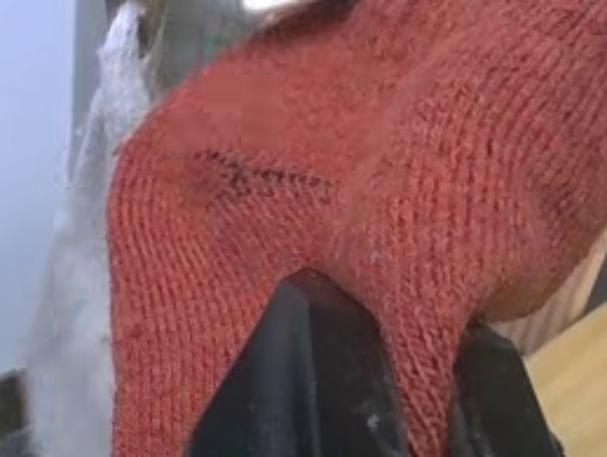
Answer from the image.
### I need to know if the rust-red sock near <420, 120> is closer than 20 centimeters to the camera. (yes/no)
Yes

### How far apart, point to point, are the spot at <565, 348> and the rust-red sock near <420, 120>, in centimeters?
Straight line: 47.0 centimeters.

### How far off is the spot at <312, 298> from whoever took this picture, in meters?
Close to 0.075 meters.

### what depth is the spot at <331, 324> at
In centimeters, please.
That's 7.2 centimeters.

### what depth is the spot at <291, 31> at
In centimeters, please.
Roughly 14.1 centimeters from the viewpoint.

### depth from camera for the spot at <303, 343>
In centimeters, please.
Roughly 7.0 centimeters from the viewpoint.

